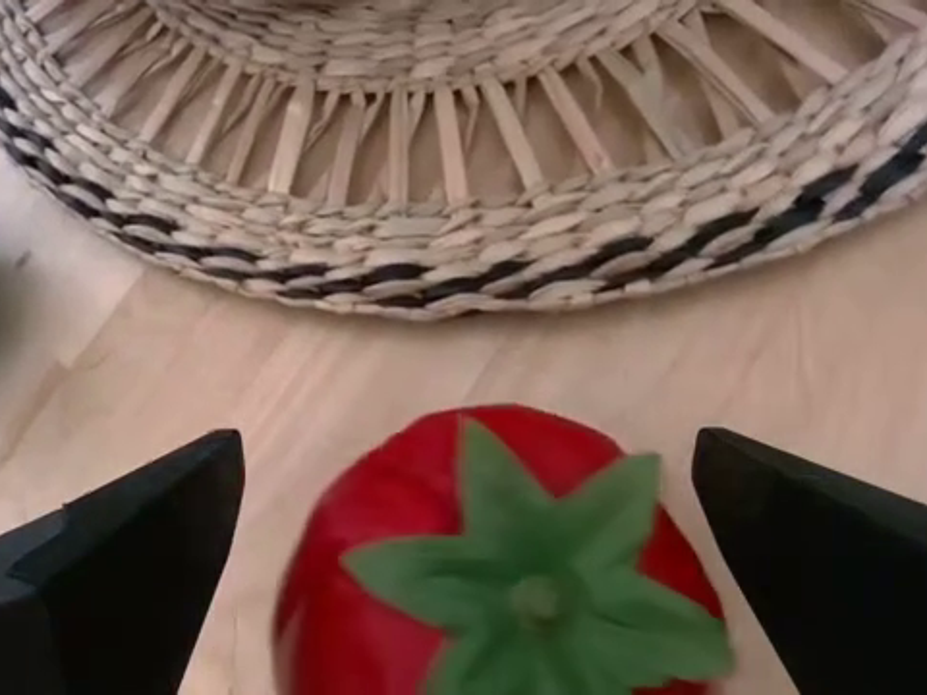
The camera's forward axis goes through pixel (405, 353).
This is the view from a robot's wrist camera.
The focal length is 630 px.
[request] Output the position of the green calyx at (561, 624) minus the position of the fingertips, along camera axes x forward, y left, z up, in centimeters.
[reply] [-2.0, -1.2, -2.0]
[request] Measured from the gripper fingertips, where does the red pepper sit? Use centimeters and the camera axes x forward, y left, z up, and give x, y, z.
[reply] [-1.6, -0.4, -1.4]
